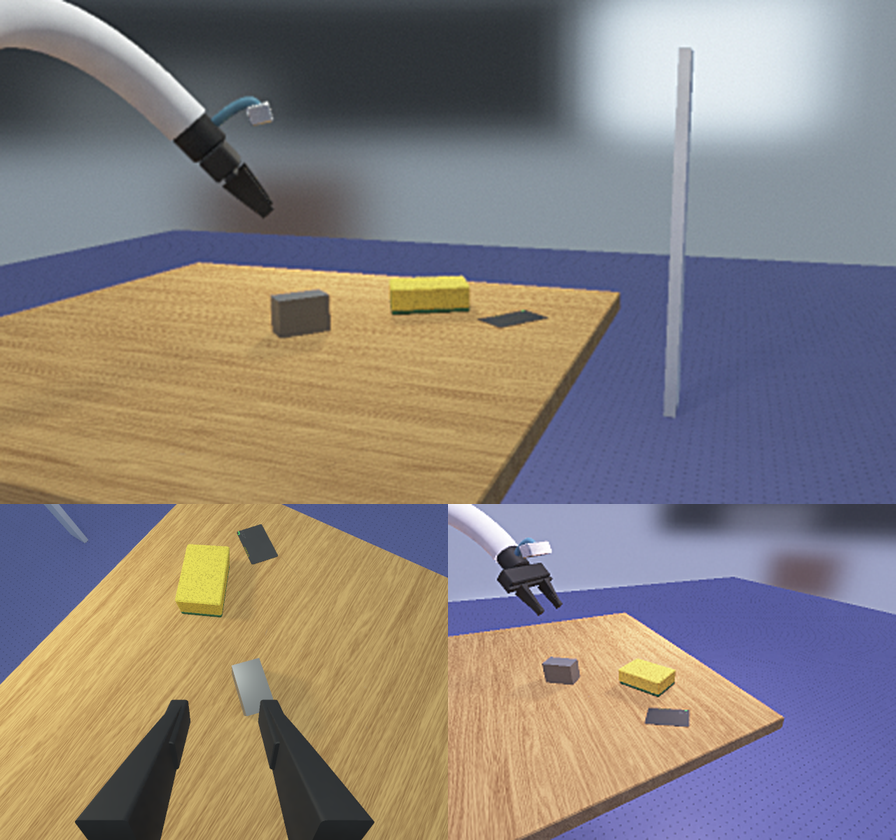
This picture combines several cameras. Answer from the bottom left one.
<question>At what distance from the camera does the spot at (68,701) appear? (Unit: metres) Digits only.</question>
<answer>0.279</answer>
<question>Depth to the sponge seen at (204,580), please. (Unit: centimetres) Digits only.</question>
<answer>27.6</answer>
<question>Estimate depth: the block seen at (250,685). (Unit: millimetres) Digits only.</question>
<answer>221</answer>
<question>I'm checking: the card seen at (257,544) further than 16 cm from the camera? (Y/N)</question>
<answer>Y</answer>
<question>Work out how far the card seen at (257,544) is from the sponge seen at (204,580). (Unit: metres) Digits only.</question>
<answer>0.152</answer>
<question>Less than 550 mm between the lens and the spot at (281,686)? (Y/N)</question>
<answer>Y</answer>
